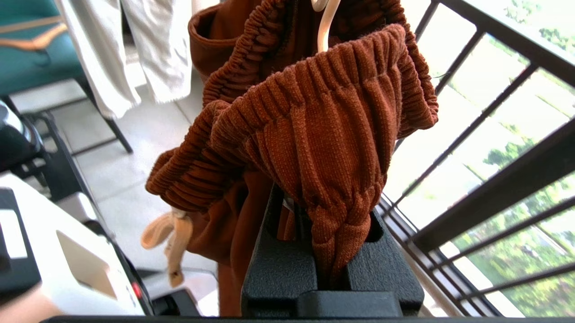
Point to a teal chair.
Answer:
[31, 58]

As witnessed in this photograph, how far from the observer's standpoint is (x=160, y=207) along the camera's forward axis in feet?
4.448

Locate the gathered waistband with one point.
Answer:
(314, 135)
